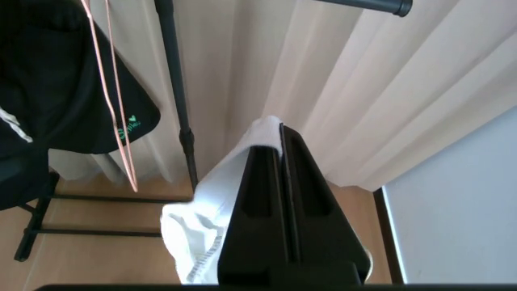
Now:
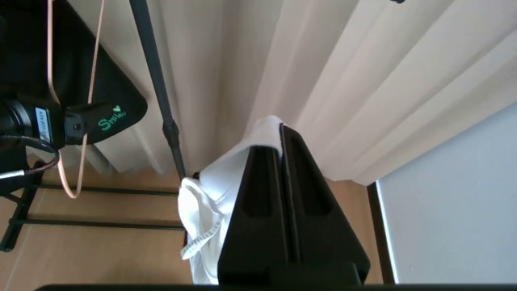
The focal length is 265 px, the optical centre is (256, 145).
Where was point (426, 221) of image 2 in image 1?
[435, 224]
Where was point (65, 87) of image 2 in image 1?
[87, 98]
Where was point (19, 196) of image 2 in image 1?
[34, 206]
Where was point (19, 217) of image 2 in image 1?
[34, 227]
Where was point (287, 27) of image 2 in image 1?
[295, 38]
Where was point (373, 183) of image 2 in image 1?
[379, 188]
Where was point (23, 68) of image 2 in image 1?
[52, 81]
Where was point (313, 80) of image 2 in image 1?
[320, 87]
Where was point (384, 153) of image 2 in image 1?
[390, 158]
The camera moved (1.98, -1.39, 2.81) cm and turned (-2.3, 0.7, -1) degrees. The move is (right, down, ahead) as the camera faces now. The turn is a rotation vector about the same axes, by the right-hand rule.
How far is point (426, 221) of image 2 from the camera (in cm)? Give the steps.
Match in image 1: (435, 224)
Lens distortion: small
With the camera's turn undone = (435, 224) rotated by (2.3, -0.7, 1) degrees = (427, 215)
Shift in y = 215 - 221 = -6 px, too small to triangulate
Depth ≈ 108.3 cm
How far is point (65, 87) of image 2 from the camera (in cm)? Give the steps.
Match in image 1: (87, 98)
Lens distortion: small
With the camera's turn undone = (87, 98) rotated by (2.3, -0.7, 1) degrees = (82, 83)
Shift in x = 82 - 65 = 17 px
Pixels from centre = 82 - 256 = -174 px
Depth = (focal length · move right - pixels from centre · move ahead) / shift = (265 · 1.98 - (-174) · 2.81) / 17 = (524.7 - (-488.94)) / 17 = 1013.64 / 17 = 59.6 cm
